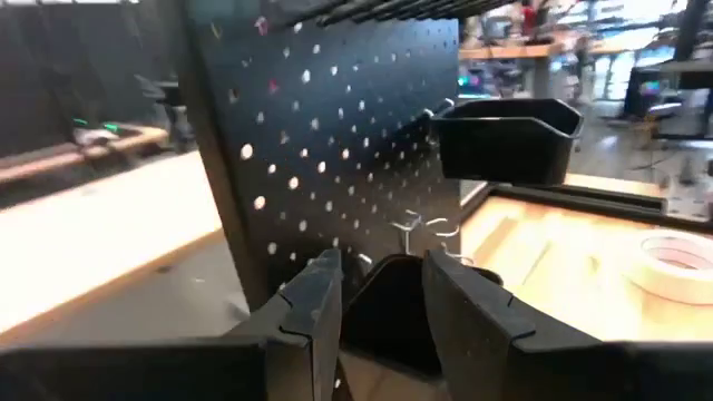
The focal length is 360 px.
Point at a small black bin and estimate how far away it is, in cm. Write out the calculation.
Position in the image: (508, 137)
Opposite edges: (440, 142), (572, 142)
Span in the image = 572 - 440 = 132 px
Real span ~ 10.0 cm
Distance from the camera = focal length * real span / span in the image = 360 * 10.0 / 132 = 27.3 cm
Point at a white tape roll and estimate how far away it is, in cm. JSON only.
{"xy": [670, 271], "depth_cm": 43.2}
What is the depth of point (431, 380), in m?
0.173
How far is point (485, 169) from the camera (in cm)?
30.3
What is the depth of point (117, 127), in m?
2.132
